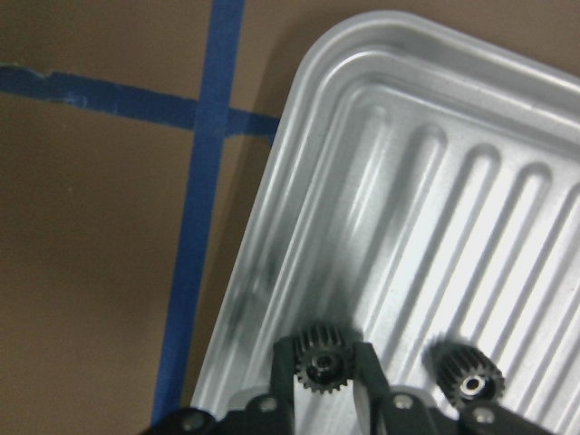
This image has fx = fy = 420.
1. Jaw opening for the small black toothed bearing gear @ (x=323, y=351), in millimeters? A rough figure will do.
19 mm
